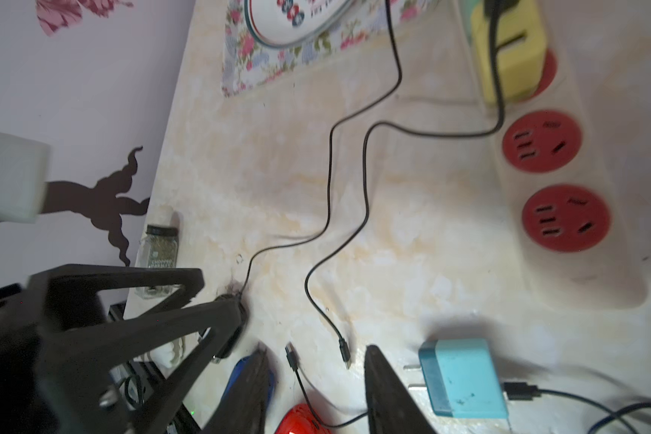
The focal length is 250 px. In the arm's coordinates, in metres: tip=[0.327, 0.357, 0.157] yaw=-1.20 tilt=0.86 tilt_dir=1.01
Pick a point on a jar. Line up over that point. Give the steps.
Jar: pixel (157, 250)
Spot straight below the gripper: (416, 312)
Offset right in the picture: about -0.375 m
Offset up in the picture: about 0.058 m
Picture right, in the arm's axes = (cos(yaw), sin(yaw)) = (cos(-1.20), sin(-1.20)) = (0.362, -0.932)
Picture up, in the arm's axes = (-sin(yaw), cos(yaw)) = (0.932, 0.362)
Move = offset right * picture right + offset up * picture up = -0.375 * (0.362, -0.932) + 0.058 * (0.932, 0.362) = (-0.082, 0.370) m
New position = tip + move = (0.327, 0.357) + (-0.082, 0.370) = (0.245, 0.727) m
Length of the move = sqrt((-0.082)^2 + 0.370^2) = 0.379 m
Lined up already (within 0.02 m)? 0.379 >= 0.02, so no
